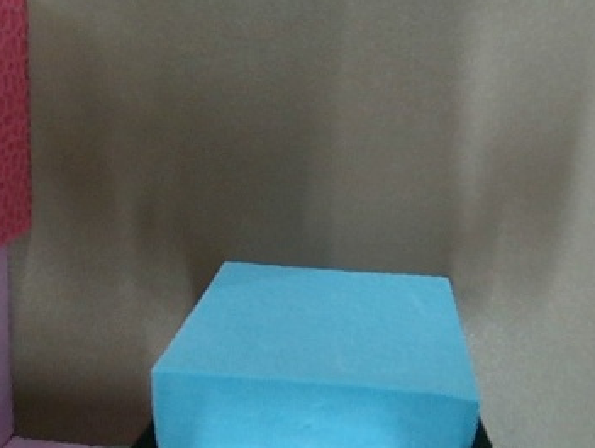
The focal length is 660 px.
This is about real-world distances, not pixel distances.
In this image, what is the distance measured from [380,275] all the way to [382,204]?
18 mm

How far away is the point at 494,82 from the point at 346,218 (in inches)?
1.97

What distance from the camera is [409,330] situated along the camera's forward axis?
0.453 ft

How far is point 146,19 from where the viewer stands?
6.37 inches

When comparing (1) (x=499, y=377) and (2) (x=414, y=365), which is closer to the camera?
(2) (x=414, y=365)

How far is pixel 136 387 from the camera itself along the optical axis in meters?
0.190

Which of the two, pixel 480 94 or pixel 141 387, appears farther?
pixel 141 387

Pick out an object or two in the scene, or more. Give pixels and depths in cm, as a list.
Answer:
- light blue foam cube (317,438): 11.9 cm

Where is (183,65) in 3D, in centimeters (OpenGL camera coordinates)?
(-2.8, 3.9, -16.3)

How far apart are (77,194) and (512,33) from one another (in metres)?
0.117

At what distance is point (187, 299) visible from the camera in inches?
7.11

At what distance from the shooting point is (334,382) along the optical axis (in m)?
0.116

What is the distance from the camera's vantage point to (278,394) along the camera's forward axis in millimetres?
117

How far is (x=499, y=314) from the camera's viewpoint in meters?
0.170

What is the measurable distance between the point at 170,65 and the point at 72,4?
0.028m

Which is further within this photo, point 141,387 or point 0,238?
point 141,387

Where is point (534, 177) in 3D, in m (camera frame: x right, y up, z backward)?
(0.059, 0.012, -0.159)

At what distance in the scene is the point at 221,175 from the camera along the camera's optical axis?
17.0 cm
